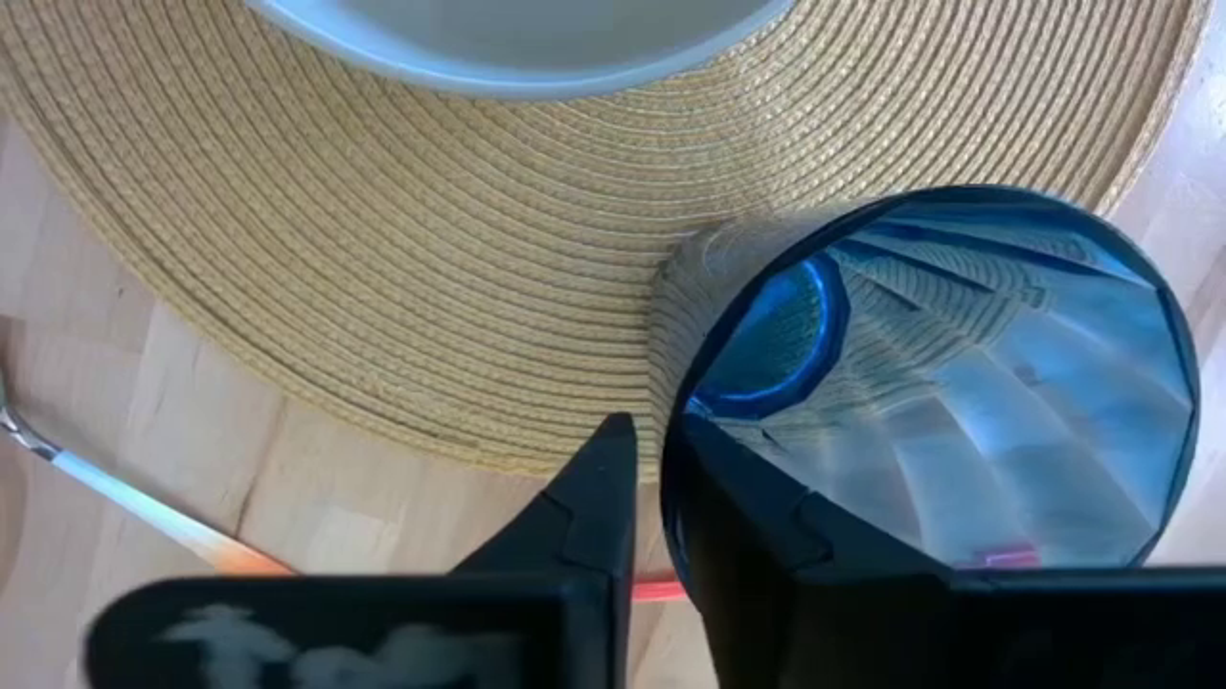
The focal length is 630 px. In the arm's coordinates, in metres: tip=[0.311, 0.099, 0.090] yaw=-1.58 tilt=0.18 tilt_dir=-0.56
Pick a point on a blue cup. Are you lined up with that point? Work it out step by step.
Blue cup: at (958, 383)
Where the gripper would land: (614, 334)
Gap right in the picture ≈ 0.071 m
Gap up in the picture ≈ 0.003 m
Picture right, in the arm's axes = (cos(yaw), sin(yaw)) = (cos(-1.58), sin(-1.58)) = (-0.009, -1.000)
Picture up, in the arm's axes = (-sin(yaw), cos(yaw)) = (1.000, -0.009)
Move = gap right × picture right + gap up × picture up = 0.071 × (-0.009, -1.000) + 0.003 × (1.000, -0.009) = (0.002, -0.071) m
New position = tip + move = (0.311, 0.099) + (0.002, -0.071) = (0.313, 0.028) m
Length of the move = √(0.002² + (-0.071)²) = 0.071 m
Lined up (within 0.02 m)? 0.071 ≥ 0.02, so no
